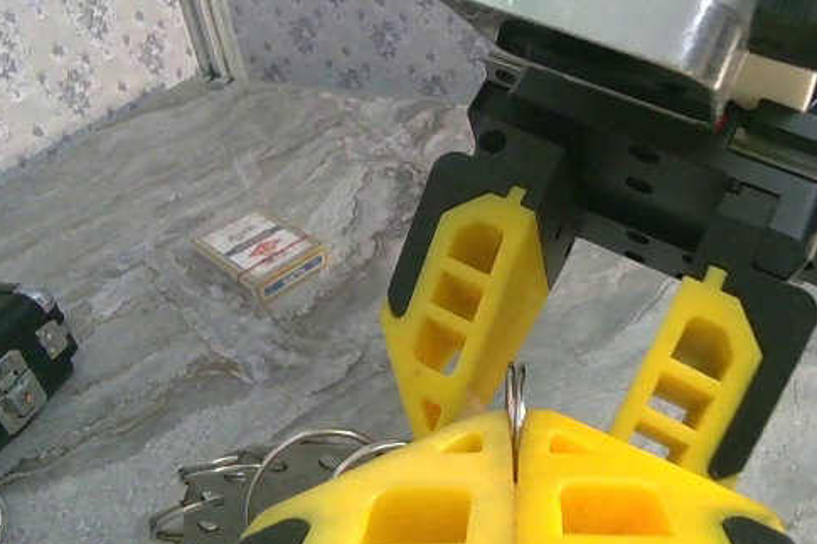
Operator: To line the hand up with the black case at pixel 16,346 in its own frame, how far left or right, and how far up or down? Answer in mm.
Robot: 265 millimeters to the left and 149 millimeters down.
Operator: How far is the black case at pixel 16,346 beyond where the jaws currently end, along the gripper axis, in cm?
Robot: 21 centimeters.
